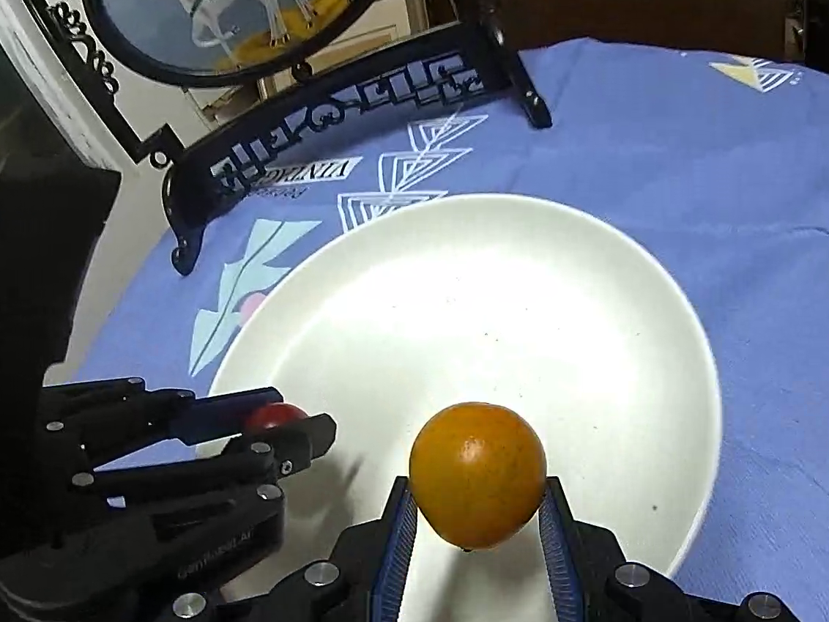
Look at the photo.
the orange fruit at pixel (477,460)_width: 34 mm.
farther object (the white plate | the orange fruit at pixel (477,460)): The white plate.
